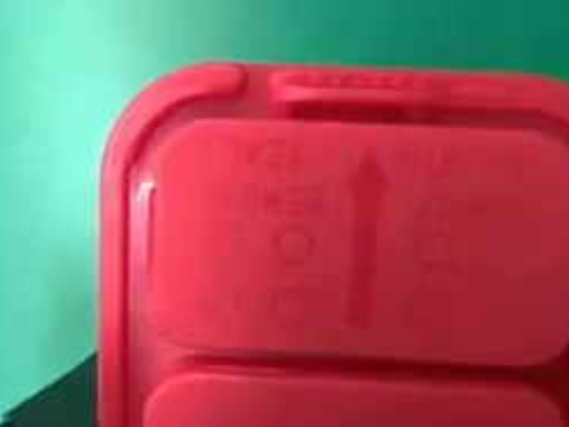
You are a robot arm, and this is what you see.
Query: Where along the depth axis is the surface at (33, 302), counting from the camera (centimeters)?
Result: Approximately 17.4 centimeters
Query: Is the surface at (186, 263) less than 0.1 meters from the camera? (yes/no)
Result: Yes
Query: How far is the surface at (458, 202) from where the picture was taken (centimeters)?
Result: Approximately 6.4 centimeters
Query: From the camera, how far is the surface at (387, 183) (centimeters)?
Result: Approximately 6.4 centimeters
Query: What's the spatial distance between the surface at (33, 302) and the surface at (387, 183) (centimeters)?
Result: Approximately 13.2 centimeters
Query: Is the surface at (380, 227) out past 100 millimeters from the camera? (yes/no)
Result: No
